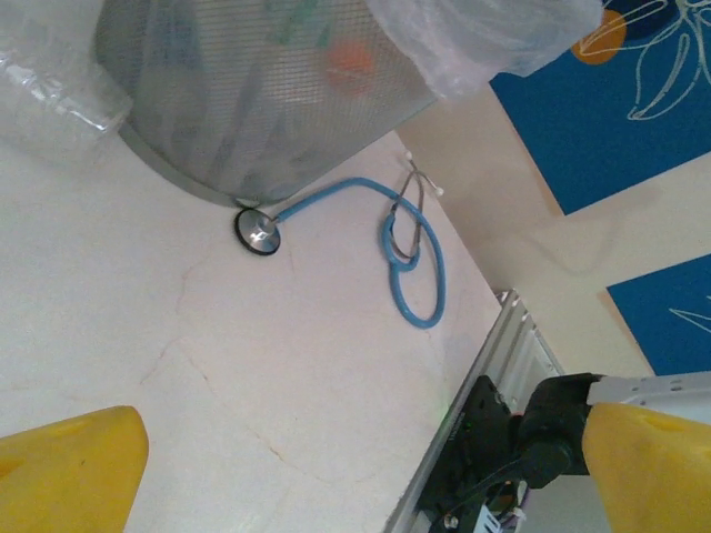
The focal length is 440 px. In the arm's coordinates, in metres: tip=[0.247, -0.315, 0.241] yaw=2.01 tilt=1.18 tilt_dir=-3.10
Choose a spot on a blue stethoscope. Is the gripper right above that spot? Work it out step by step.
Blue stethoscope: pixel (258, 232)
Spot straight below the gripper: (79, 497)
Gap right in the image ≈ 0.076 m
Gap up in the image ≈ 0.209 m
Image right, in the arm's axes = (cos(yaw), sin(yaw)) = (cos(2.01), sin(2.01)) = (-0.425, 0.905)
Image up, in the arm's axes = (-sin(yaw), cos(yaw)) = (-0.905, -0.425)
Move = gap right * image right + gap up * image up = 0.076 * (-0.425, 0.905) + 0.209 * (-0.905, -0.425) = (-0.221, -0.020) m
Target = tip + move = (0.247, -0.315) + (-0.221, -0.020) = (0.026, -0.335) m
Distance to move = sqrt((-0.221)^2 + (-0.020)^2) = 0.222 m
Lined up (within 0.02 m)? 0.222 >= 0.02, so no
